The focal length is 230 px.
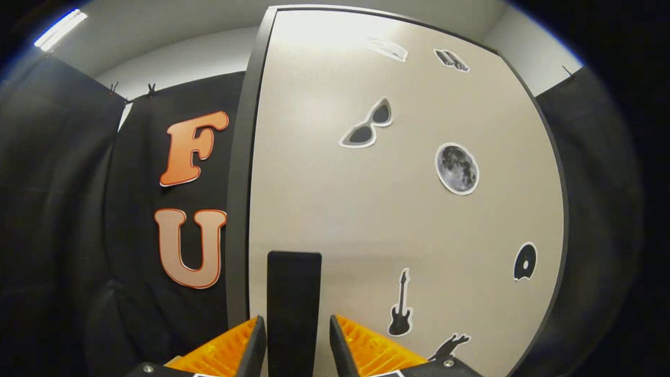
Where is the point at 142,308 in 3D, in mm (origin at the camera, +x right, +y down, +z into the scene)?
(-636, 444, 483)

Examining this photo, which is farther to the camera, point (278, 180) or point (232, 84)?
point (232, 84)

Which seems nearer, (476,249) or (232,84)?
(476,249)

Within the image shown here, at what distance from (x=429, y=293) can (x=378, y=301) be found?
42mm

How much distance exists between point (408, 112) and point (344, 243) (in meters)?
0.132

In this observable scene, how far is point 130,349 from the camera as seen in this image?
1.257 feet

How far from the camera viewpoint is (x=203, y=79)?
754 mm

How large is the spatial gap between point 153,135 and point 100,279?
0.644 meters

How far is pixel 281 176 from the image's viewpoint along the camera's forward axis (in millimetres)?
162

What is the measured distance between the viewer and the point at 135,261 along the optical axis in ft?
1.742

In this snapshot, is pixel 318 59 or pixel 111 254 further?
pixel 111 254

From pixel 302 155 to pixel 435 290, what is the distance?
0.153m

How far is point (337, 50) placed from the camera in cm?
19.3

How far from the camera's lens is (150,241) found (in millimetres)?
560

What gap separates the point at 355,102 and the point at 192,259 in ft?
2.136

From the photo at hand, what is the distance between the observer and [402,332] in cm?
14.3

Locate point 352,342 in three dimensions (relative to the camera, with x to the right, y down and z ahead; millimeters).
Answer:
(13, 91, 98)

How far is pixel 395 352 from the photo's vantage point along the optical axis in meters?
0.079

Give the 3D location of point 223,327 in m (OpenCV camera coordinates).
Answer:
(-0.318, 0.464, 0.517)

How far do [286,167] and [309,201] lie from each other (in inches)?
1.27

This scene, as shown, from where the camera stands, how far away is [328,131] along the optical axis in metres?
0.172
